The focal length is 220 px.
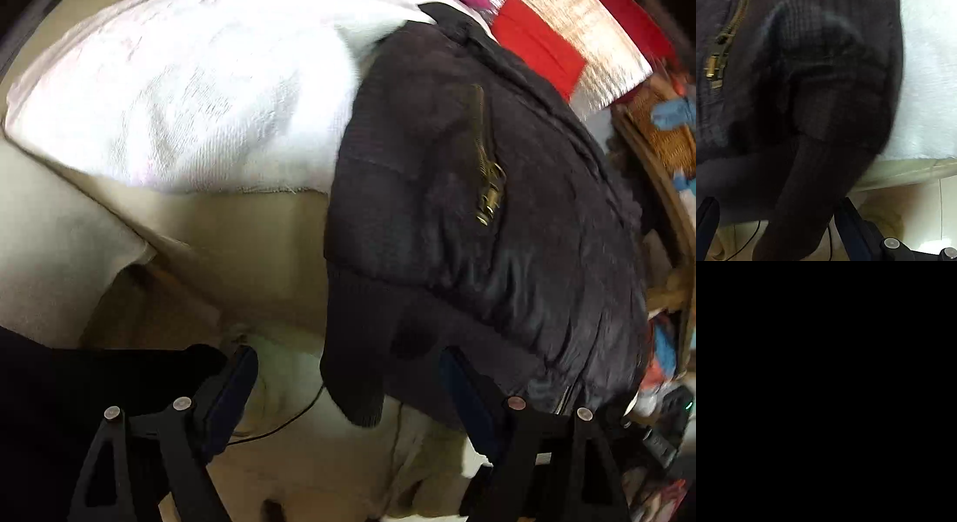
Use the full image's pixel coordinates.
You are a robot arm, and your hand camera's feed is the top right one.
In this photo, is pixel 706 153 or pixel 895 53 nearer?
pixel 895 53

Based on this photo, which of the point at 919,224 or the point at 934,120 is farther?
the point at 919,224

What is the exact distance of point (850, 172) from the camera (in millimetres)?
91

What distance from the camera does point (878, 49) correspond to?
0.273 feet

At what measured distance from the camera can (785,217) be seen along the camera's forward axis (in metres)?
0.092

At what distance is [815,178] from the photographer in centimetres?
8.9

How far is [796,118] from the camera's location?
9.4 cm

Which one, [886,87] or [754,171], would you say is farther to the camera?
[754,171]

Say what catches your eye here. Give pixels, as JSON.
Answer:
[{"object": "brass zipper", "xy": [732, 33]}]

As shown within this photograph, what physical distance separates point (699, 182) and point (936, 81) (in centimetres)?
14.5

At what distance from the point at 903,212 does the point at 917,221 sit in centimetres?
4.7

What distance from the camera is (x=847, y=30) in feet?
0.267

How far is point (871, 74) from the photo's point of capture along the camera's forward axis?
0.084 meters

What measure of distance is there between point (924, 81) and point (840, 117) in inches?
1.70

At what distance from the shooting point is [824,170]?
0.088m

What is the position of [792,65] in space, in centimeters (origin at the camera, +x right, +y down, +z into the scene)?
(-1.4, -2.8, 8.9)

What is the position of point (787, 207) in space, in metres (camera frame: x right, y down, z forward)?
(-0.017, 0.035, 0.092)
